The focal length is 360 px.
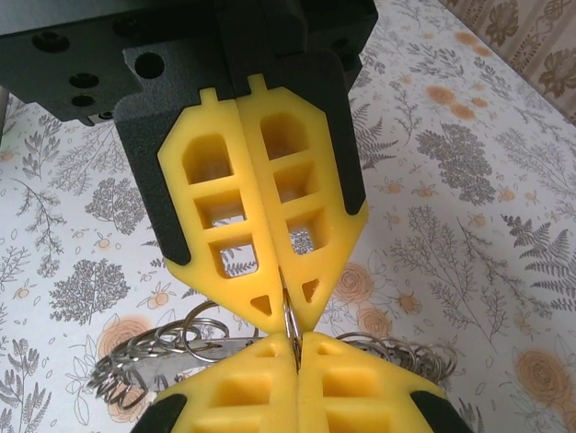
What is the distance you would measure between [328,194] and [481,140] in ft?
1.450

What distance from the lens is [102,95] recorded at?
3.95 inches

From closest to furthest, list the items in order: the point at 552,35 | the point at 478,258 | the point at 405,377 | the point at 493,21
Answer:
1. the point at 405,377
2. the point at 478,258
3. the point at 552,35
4. the point at 493,21

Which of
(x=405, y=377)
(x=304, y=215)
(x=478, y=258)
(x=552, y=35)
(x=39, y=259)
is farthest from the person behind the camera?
(x=552, y=35)

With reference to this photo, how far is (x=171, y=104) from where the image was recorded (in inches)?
3.18

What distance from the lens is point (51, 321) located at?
0.950 feet

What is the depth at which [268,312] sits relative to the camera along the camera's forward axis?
9.5 cm

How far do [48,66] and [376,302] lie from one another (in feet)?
0.960

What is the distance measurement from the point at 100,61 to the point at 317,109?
0.177 ft

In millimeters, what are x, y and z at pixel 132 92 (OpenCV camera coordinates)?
(-45, -36, 103)

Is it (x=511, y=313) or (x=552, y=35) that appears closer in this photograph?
(x=511, y=313)

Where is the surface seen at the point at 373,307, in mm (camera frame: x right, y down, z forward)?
(75, 80, 316)

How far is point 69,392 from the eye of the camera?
0.860 ft

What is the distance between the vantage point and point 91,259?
1.059ft

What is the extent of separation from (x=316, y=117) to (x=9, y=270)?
1.127ft

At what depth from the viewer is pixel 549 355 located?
30.1 centimetres

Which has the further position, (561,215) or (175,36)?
(561,215)

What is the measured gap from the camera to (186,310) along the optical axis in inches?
11.92

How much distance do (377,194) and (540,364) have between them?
209 millimetres

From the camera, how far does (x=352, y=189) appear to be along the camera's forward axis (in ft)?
0.299

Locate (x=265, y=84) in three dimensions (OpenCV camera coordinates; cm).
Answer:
(-0.5, -3.0, 8.2)

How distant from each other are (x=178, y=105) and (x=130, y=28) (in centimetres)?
2.0

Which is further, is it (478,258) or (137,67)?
(478,258)
